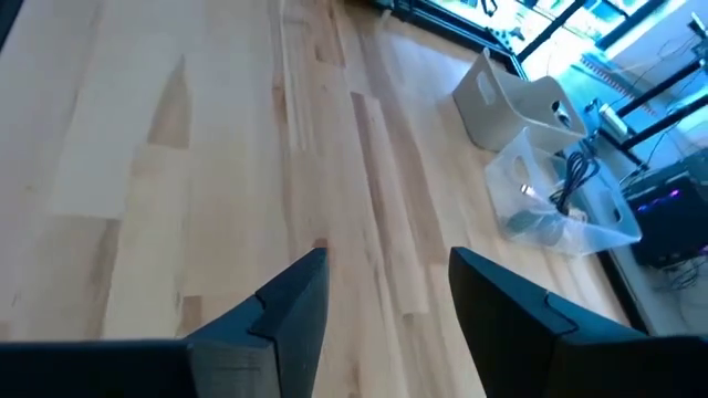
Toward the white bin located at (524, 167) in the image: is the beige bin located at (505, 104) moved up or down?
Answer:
down
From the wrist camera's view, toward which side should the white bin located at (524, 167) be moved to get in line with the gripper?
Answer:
left
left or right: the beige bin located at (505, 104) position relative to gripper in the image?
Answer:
right
